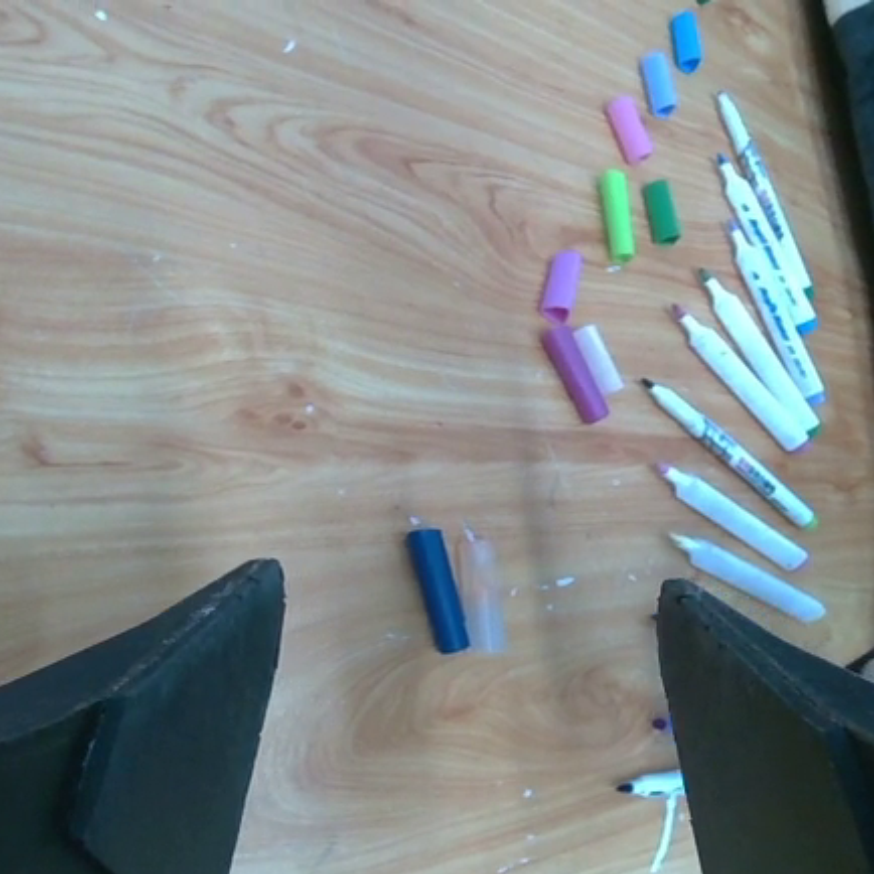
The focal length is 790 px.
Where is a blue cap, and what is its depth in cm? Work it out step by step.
Pixel: (657, 75)
Edges: (652, 54), (666, 114)
Apparent span = sqrt((666 - 652)**2 + (114 - 54)**2) = 62 px
True span ~ 3.3 cm
Distance = focal length * true span / apparent span = 790 * 3.3 / 62 = 42.0 cm
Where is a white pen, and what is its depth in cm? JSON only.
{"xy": [707, 343], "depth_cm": 38.1}
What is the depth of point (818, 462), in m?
0.439
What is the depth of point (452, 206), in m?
0.310
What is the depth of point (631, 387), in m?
0.353
